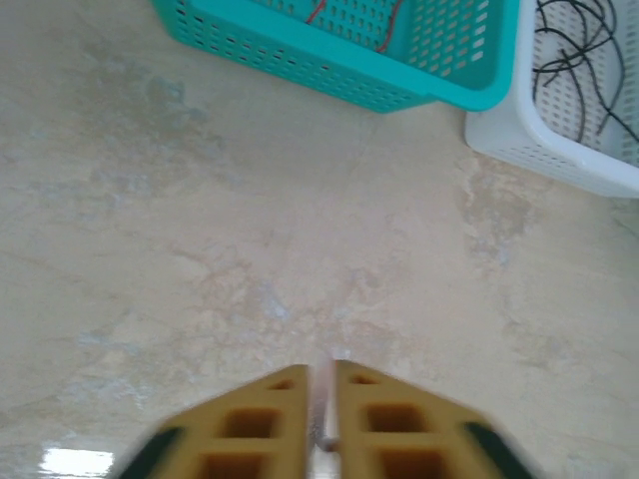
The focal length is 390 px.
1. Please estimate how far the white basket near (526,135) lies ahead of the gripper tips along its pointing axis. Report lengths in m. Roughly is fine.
0.20 meters.
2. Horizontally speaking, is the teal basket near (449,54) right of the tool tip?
Yep.
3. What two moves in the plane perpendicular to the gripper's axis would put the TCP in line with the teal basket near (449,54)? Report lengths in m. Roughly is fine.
Right 0.10 meters, up 0.07 meters.
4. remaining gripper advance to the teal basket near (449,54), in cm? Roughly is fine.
26 centimeters.
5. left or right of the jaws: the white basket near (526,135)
Right.
